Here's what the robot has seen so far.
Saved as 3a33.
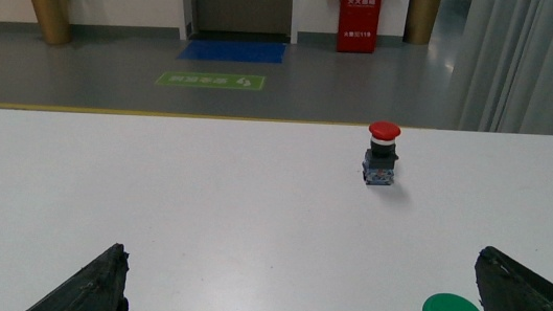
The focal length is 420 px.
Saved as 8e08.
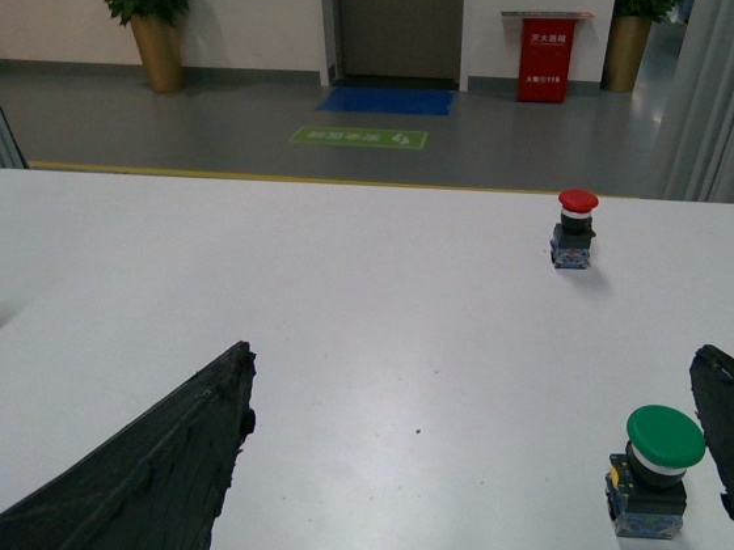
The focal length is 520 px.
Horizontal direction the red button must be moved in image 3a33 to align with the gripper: left.
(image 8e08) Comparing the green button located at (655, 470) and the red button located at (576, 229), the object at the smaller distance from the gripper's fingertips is the green button.
